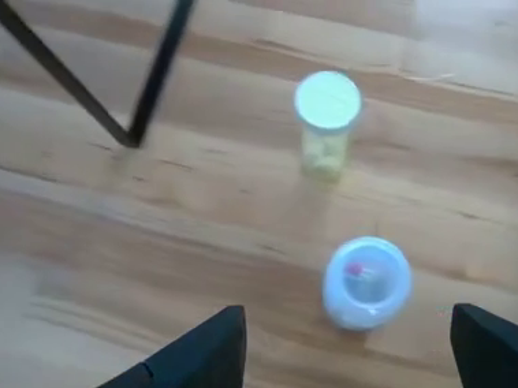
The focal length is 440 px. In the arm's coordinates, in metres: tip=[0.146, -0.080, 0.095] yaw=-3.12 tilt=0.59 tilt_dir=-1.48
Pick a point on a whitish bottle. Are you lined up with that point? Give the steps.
Whitish bottle: pixel (366, 284)
Going straight down, the gripper lands at: (345, 336)
Error right in the image ≈ 0.006 m
Error up in the image ≈ 0.017 m
Image right, in the arm's axes = (cos(yaw), sin(yaw)) = (cos(-3.12), sin(-3.12)) = (-1.000, -0.022)
Image up, in the arm's axes = (-sin(yaw), cos(yaw)) = (0.022, -1.000)
Move = error right · image right + error up · image up = 0.006 · (-1.000, -0.022) + 0.017 · (0.022, -1.000) = (-0.006, -0.017) m
Goal = tip + move = (0.146, -0.080) + (-0.006, -0.017) = (0.140, -0.097) m
Distance to move = √((-0.006)² + (-0.017)²) = 0.018 m
Lined up (within 0.02 m)? 0.018 < 0.02, so yes
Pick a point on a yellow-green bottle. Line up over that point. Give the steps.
Yellow-green bottle: pixel (327, 123)
Going straight down, the gripper lands at: (345, 336)
Error right in the image ≈ -0.008 m
Error up in the image ≈ 0.082 m
Image right, in the arm's axes = (cos(yaw), sin(yaw)) = (cos(-3.12), sin(-3.12)) = (-1.000, -0.022)
Image up, in the arm's axes = (-sin(yaw), cos(yaw)) = (0.022, -1.000)
Move = error right · image right + error up · image up = -0.008 · (-1.000, -0.022) + 0.082 · (0.022, -1.000) = (0.010, -0.082) m
Goal = tip + move = (0.146, -0.080) + (0.010, -0.082) = (0.156, -0.162) m
Distance to move = √(0.010² + (-0.082)²) = 0.083 m
Already lined up (within 0.02 m)? 0.083 ≥ 0.02, so no
